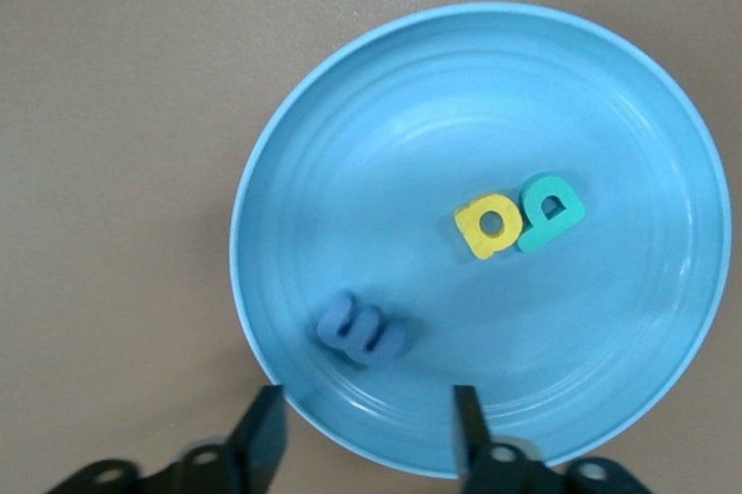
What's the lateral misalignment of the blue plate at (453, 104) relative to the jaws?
32 mm to the right or so.
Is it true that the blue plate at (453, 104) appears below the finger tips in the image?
No.
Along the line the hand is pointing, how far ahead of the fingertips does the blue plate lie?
Roughly 40 mm ahead of the tips.
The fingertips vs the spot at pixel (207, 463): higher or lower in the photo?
The fingertips are higher in the photo.
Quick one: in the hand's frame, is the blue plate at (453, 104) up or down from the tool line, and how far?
Shift 108 mm up.
